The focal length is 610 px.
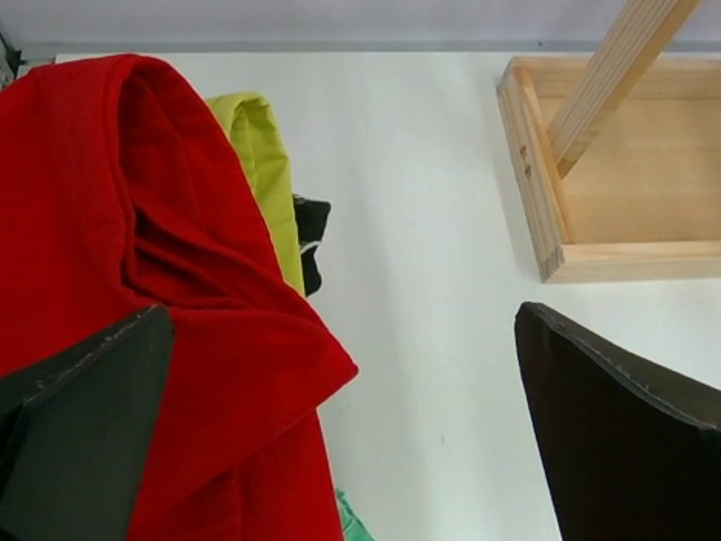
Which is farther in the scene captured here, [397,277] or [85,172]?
[397,277]

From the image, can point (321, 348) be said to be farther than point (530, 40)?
No

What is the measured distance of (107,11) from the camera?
1.995ft

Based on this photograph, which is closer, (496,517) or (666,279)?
(496,517)

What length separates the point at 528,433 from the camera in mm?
508

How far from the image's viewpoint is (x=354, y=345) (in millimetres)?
523

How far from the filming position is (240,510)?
0.266 metres

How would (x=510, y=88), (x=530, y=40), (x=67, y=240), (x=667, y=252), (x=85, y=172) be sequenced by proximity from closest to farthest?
(x=85, y=172) < (x=67, y=240) < (x=667, y=252) < (x=510, y=88) < (x=530, y=40)

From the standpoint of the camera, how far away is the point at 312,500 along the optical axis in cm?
27.1

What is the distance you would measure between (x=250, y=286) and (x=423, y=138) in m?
0.403

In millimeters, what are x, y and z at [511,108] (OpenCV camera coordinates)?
(157, -168, 627)

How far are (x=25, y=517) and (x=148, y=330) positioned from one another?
0.054m

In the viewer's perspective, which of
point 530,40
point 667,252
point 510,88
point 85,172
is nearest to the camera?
point 85,172

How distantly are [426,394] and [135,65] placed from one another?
36.4cm

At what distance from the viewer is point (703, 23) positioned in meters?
0.731

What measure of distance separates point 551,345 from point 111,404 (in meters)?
0.087

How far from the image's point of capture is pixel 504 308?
55.5 cm

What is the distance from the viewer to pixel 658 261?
55.1 cm

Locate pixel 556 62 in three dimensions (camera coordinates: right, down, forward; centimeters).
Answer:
(20.6, -21.9, 63.1)

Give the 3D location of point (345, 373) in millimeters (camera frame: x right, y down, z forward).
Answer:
(-7, 43, 256)

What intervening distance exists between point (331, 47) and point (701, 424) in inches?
25.97

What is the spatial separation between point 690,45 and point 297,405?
0.742 meters

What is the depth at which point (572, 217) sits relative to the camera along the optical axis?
600mm
